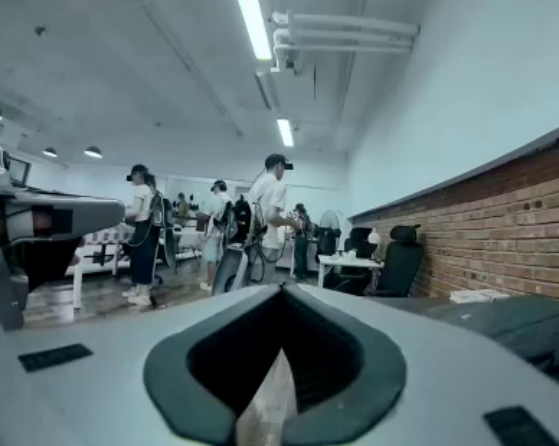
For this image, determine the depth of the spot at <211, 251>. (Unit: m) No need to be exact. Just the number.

2.9

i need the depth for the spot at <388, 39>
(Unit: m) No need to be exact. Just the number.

1.3

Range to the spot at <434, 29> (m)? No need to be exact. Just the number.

0.9

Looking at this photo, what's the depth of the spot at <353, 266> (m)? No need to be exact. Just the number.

2.2

